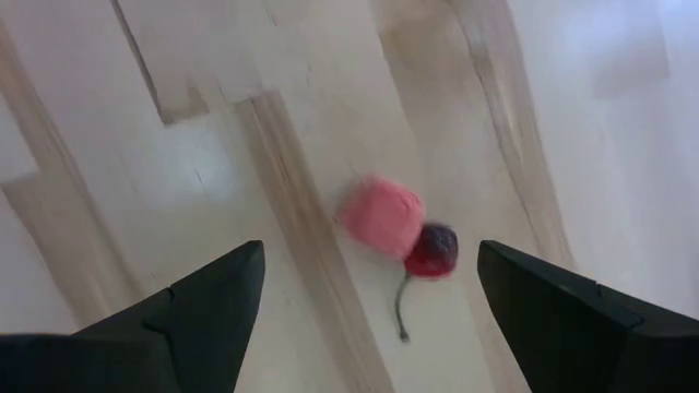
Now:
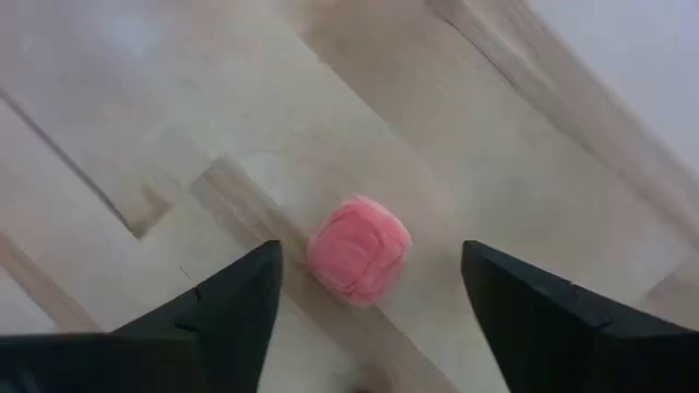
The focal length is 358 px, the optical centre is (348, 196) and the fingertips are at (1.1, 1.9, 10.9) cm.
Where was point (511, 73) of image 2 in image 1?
[502, 136]
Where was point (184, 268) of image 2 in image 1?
[197, 168]
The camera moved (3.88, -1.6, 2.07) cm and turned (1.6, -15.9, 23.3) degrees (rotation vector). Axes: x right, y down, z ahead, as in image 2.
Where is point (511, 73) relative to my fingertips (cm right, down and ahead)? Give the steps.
Match in image 1: (502, 136)
Lens distortion: small
With the camera's turn undone = (502, 136) rotated by (-1.6, 15.9, -23.3) degrees = (591, 50)
Shift in x = 591 - 511 = 80 px
Pixels from centre = 591 - 348 = 243 px
Depth = (focal length · move right - pixels from centre · move ahead) / shift = (358 · 3.88 - 243 · 2.07) / 80 = (1389.04 - 503.01) / 80 = 886.03 / 80 = 11.1 cm
Right of the camera = (x - centre x) · depth / focal length = (511 - 348) · 11.1 / 358 = 5.1 cm
Down from the camera = (y - centre y) · depth / focal length = (73 - 196) · 11.1 / 358 = -3.8 cm
From the fingertips = (right, down, depth) - fingertips = (5.1, -3.8, 11.1) - (1.1, 1.9, 10.9) = (4.0, -5.7, 0.2) cm
Between the fingers? no
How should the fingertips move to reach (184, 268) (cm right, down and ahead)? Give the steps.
Match in image 1: (197, 168)
Lens distortion: small
With the camera's turn undone = (197, 168) rotated by (-1.6, 15.9, -23.3) degrees = (305, 218)
Shift in x = 305 - 184 = 121 px
Pixels from centre = 305 - 348 = -43 px
Depth = (focal length · move right - pixels from centre · move ahead) / shift = (358 · 3.88 - (-43) · 2.07) / 121 = (1389.04 - (-89.01)) / 121 = 1478.05 / 121 = 12.2 cm
Right of the camera = (x - centre x) · depth / focal length = (184 - 348) · 12.2 / 358 = -5.6 cm
Down from the camera = (y - centre y) · depth / focal length = (268 - 196) · 12.2 / 358 = 2.5 cm
From the fingertips = (right, down, depth) - fingertips = (-5.6, 2.5, 12.2) - (1.1, 1.9, 10.9) = (-6.7, 0.6, 1.3) cm
Between the fingers? no
